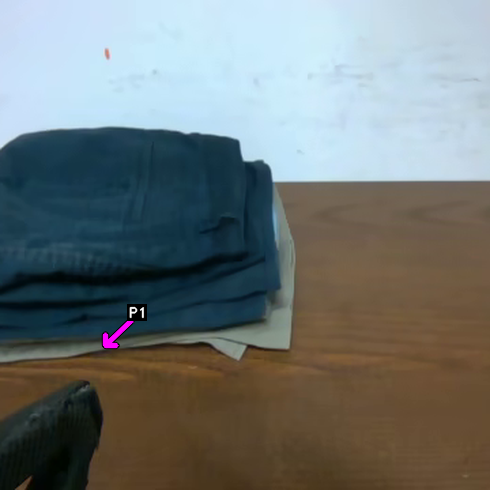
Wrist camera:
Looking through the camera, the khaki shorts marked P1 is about 325 millimetres away.
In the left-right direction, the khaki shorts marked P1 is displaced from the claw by 152 millimetres left.
